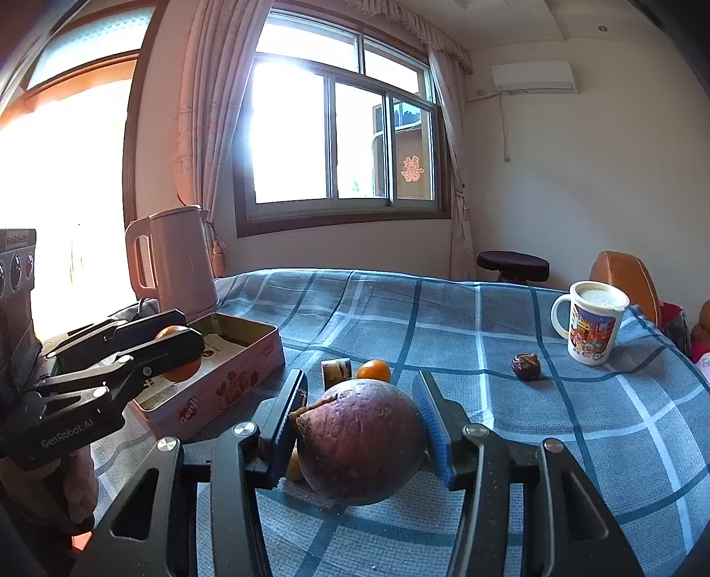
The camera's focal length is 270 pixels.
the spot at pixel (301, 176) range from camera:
142.6cm
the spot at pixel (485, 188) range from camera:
219.7cm
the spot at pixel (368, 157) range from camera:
170.2cm
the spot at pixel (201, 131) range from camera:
83.7cm
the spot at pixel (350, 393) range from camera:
8.8cm
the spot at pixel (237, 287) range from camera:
57.0cm
